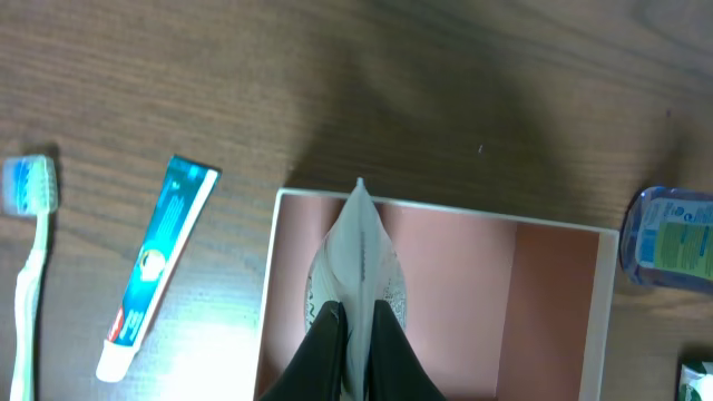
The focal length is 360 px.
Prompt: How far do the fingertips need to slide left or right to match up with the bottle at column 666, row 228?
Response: Right 0.240 m.

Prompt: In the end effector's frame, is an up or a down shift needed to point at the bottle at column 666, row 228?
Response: Down.

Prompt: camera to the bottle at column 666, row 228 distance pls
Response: Roughly 0.275 m.

